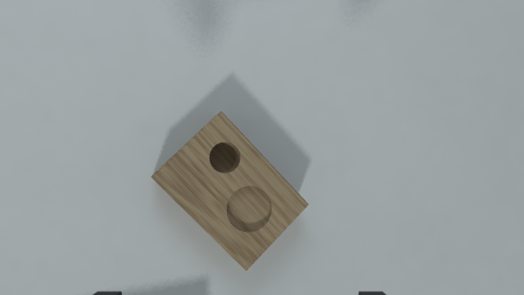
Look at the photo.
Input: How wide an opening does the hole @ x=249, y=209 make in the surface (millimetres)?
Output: 22 millimetres
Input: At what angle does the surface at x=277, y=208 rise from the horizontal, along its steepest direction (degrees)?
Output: 0 degrees
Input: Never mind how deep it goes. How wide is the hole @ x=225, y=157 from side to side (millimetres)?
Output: 14 millimetres
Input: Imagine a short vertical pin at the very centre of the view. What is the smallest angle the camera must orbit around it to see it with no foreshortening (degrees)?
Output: 76 degrees
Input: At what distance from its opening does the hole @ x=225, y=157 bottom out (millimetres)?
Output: 13 millimetres
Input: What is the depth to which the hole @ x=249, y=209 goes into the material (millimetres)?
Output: 3 millimetres
